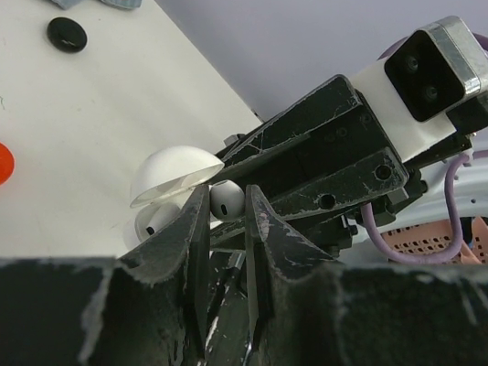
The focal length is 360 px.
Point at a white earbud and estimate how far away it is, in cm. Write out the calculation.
Position in the image: (226, 195)
Edge pixels: (227, 180), (227, 220)
Size in the image = 220 - 180 = 40 px
Physical size ≈ 1.6 cm
Distance = focal length * physical size / size in the image = 360 * 1.6 / 40 = 14.4 cm
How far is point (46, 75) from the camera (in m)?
0.424
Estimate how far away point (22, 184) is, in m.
0.352
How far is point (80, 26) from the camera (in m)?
0.472
